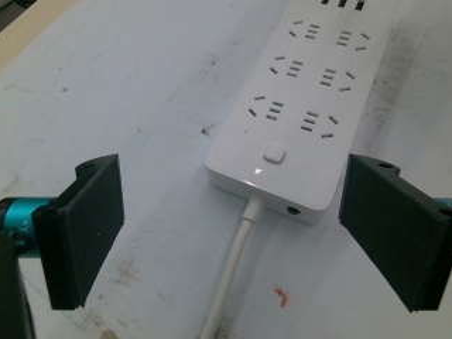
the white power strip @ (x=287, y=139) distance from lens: 20.7 cm
